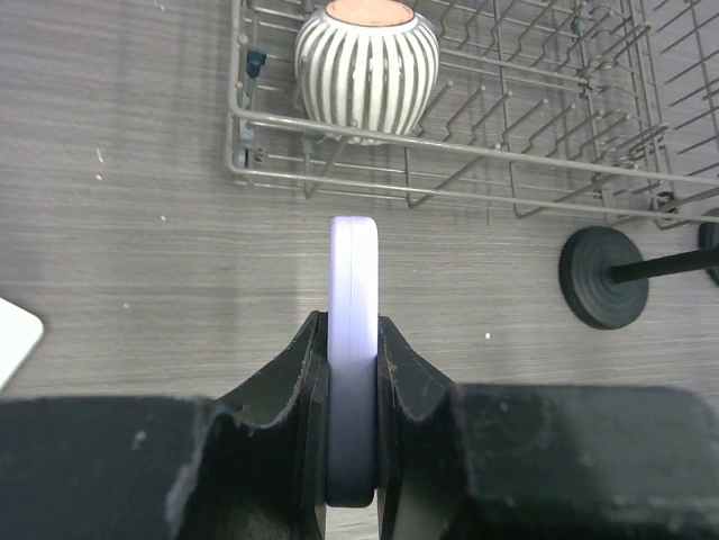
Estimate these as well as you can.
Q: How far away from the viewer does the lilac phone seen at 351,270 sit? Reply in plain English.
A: The z-distance from the camera to the lilac phone seen at 351,270 is 0.114 meters.
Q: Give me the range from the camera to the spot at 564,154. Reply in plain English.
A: The spot at 564,154 lies at roughly 0.488 meters from the camera.
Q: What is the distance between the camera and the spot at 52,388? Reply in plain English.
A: The spot at 52,388 has a depth from the camera of 0.303 meters.
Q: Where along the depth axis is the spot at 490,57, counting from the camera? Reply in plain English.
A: Relative to the camera, the spot at 490,57 sits at a depth of 0.475 meters.
